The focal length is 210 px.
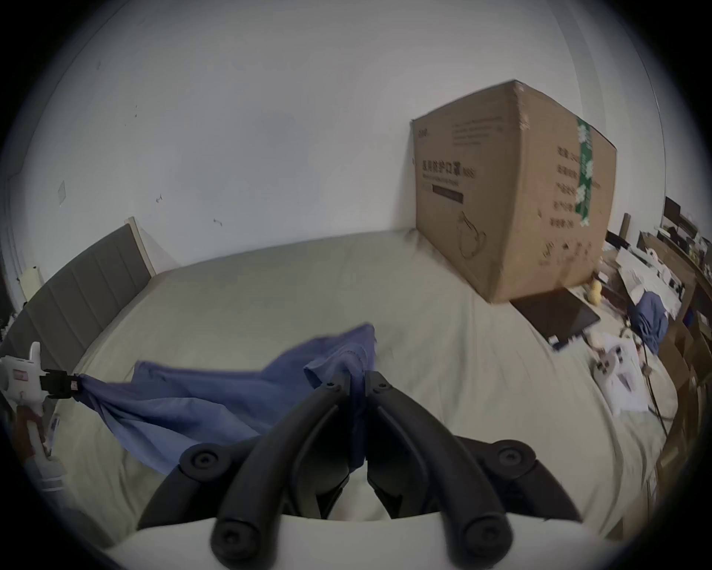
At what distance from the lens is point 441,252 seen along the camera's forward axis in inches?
27.51

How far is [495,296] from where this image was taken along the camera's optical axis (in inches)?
16.78

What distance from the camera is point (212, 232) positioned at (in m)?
0.856

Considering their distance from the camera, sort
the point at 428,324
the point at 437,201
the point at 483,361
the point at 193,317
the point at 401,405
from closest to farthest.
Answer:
the point at 401,405
the point at 483,361
the point at 428,324
the point at 193,317
the point at 437,201

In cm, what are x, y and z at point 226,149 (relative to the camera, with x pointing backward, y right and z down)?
(-67.1, -55.3, -58.1)

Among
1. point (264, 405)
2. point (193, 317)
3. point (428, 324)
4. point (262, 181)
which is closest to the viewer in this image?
point (264, 405)

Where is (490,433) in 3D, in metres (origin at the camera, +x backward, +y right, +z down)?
(-0.203, 0.184, 0.203)

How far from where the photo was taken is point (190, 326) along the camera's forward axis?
0.459 metres

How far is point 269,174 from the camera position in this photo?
0.764m

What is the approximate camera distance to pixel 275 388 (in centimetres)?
28.5

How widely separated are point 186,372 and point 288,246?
0.639m

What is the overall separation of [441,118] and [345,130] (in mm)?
394

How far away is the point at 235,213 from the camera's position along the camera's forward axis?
830mm

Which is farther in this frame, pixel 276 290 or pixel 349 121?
pixel 349 121

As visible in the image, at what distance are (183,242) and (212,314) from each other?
2.257 ft

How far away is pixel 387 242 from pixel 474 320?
48.7 cm

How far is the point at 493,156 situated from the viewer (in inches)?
12.85

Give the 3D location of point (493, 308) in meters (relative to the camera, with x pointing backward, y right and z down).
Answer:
(-0.418, 0.318, 0.054)

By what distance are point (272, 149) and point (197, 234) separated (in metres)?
0.557

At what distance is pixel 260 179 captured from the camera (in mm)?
769

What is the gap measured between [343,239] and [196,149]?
81.4cm

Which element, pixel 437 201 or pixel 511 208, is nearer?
pixel 511 208

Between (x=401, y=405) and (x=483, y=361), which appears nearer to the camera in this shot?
(x=401, y=405)
